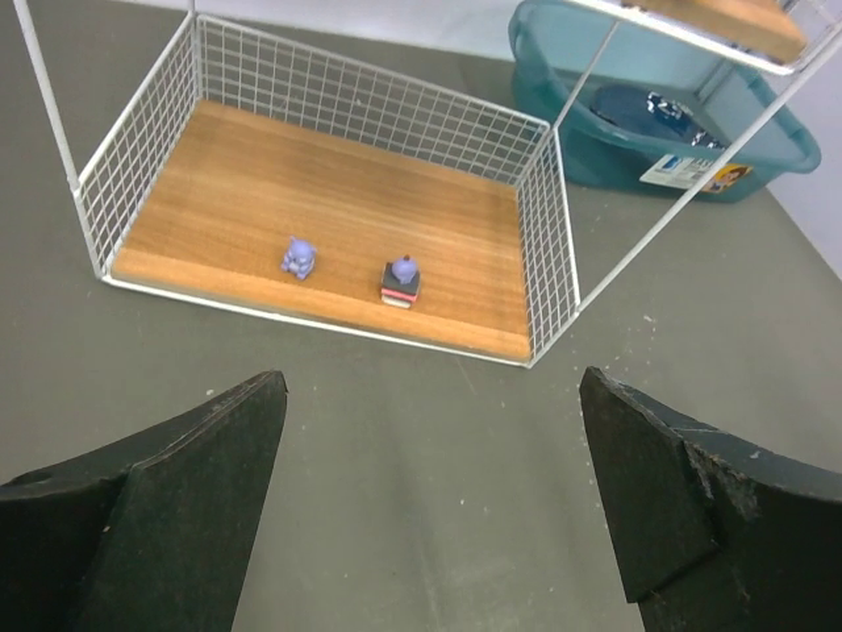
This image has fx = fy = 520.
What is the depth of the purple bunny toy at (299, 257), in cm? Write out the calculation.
Real span ~ 2.4 cm
Edges: (294, 273), (306, 241)
Span in pixels = sqrt((306 - 294)**2 + (273 - 241)**2) = 34 px
Distance from the camera = focal length * real span / span in pixels = 520 * 2.4 / 34 = 36.7 cm
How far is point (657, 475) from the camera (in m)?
0.099
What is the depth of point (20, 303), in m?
0.303
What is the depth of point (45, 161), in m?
0.362
